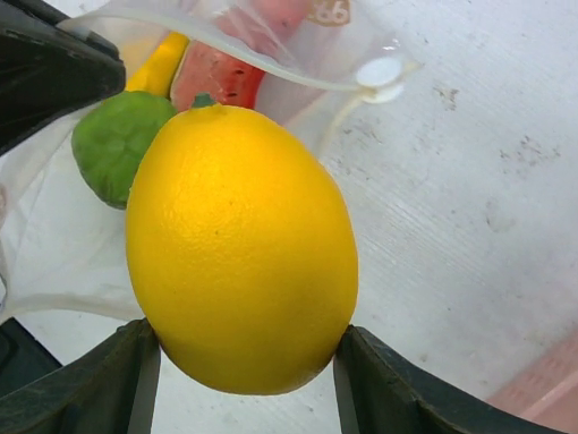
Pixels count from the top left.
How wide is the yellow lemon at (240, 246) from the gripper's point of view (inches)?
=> About 2.3 inches, judging by the image.
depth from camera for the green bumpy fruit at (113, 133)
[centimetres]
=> Its depth is about 29.1 centimetres.
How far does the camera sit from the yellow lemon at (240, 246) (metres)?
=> Close to 0.115 metres.
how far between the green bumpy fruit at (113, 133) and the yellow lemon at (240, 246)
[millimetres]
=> Just about 208 millimetres.
